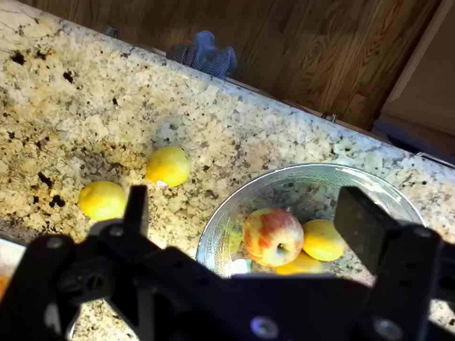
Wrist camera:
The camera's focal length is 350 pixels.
In real life, the bigger of the lemon at (169, 165) and the apple at (272, 228) is the apple.
Looking at the image, the apple at (272, 228) is positioned relative to the lemon at (169, 165) in this vertical direction: down.
Left/right direction to push the bowl at (297, 188) to the lemon at (169, 165): left.
In the photo, the apple at (272, 228) appears, relative to the lemon at (169, 165), more to the right.
